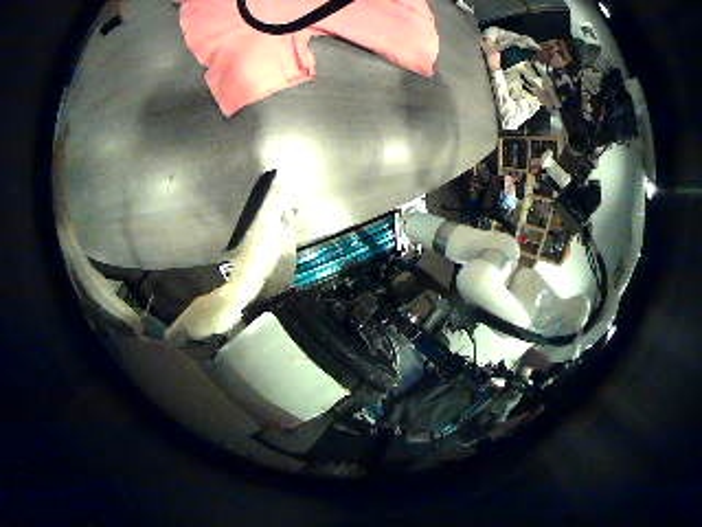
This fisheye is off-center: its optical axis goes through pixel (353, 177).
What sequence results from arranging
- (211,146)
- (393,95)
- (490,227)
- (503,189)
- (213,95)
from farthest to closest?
(490,227) → (503,189) → (393,95) → (211,146) → (213,95)

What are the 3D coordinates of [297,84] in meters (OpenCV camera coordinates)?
(-0.088, -0.146, 0.231)

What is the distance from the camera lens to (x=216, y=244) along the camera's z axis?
0.194 metres

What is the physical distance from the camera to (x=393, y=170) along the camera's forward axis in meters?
0.338

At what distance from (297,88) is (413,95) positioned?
0.260 metres

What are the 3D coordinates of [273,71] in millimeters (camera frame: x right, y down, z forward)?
(-116, -153, 198)

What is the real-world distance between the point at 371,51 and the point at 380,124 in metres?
0.156

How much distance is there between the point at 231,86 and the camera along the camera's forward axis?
173 millimetres

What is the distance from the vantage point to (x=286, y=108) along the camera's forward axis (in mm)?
230

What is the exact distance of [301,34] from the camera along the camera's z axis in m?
0.204

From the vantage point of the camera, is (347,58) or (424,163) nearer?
(347,58)

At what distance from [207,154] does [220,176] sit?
0.037 metres

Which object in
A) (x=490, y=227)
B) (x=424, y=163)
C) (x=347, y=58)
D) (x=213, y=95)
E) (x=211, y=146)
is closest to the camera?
(x=213, y=95)

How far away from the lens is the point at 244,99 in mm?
187

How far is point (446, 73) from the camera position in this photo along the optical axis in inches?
16.13

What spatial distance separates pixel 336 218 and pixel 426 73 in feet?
1.298

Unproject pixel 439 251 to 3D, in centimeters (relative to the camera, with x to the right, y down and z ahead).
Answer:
(21.5, 18.4, 36.4)

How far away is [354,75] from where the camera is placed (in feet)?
0.907

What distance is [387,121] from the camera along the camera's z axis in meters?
0.319

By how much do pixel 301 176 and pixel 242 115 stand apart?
128mm

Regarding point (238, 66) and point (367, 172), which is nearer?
point (238, 66)

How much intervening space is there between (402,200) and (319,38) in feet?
1.197

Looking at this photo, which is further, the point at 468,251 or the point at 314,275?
the point at 314,275
